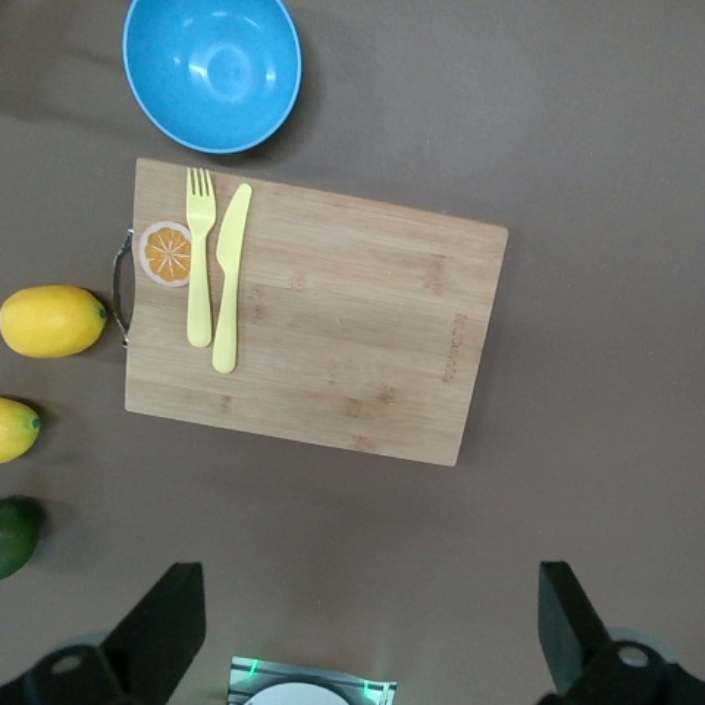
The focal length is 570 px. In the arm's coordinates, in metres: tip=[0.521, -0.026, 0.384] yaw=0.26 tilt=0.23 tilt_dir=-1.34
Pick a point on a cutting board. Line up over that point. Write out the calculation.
Cutting board: pixel (366, 297)
Spot straight below the gripper: (399, 298)
Error right in the picture: about -0.029 m
Error up in the picture: about 0.003 m
Picture right, in the arm's axes = (cos(yaw), sin(yaw)) = (cos(0.26), sin(0.26)) = (0.966, 0.257)
Picture up, in the arm's axes = (-sin(yaw), cos(yaw)) = (-0.257, 0.966)
Move = error right * picture right + error up * picture up = -0.029 * (0.966, 0.257) + 0.003 * (-0.257, 0.966) = (-0.029, -0.005) m
New position = tip + move = (0.521, -0.026) + (-0.029, -0.005) = (0.492, -0.031) m
Length of the move = sqrt((-0.029)^2 + (-0.005)^2) = 0.029 m
Lined up before moving (within 0.02 m)? 0.029 >= 0.02, so no
